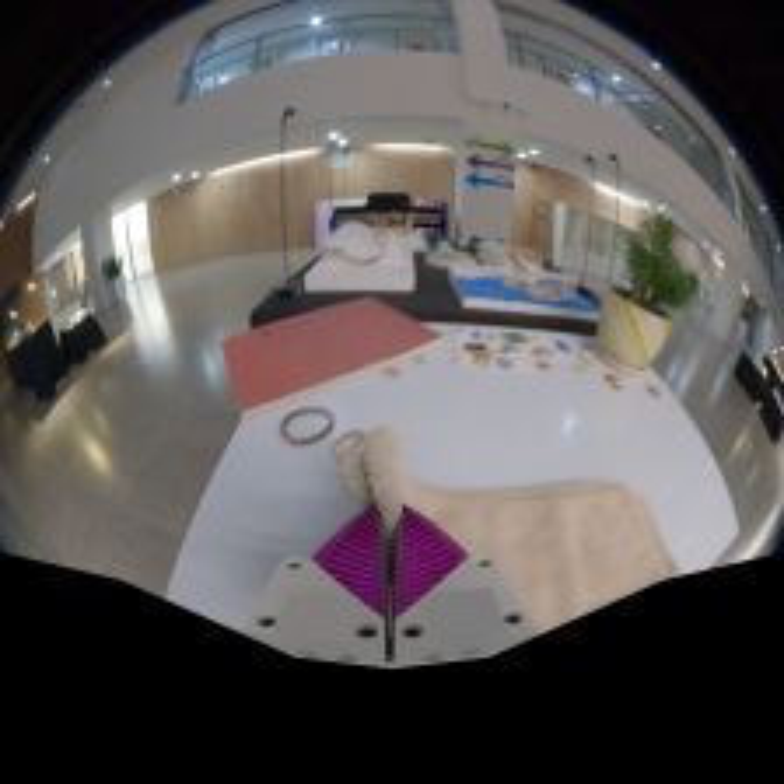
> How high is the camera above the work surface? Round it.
It's 27 cm up.
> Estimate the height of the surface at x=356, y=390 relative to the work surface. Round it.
Its height is 0 cm.
